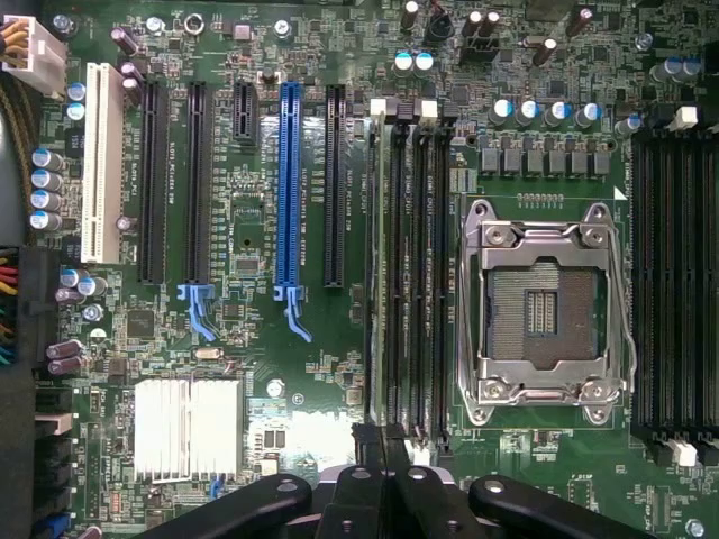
Measured from the camera, pixel (567, 226) is 20.7 centimeters away.
The distance of pixel (567, 226) from pixel (53, 367) is about 24.1 centimeters.
In camera coordinates, pixel (34, 253) has a depth of 18.5 centimeters.
Measured in 3D, the distance from pixel (280, 354) to pixel (296, 268) is 4.0 centimeters.
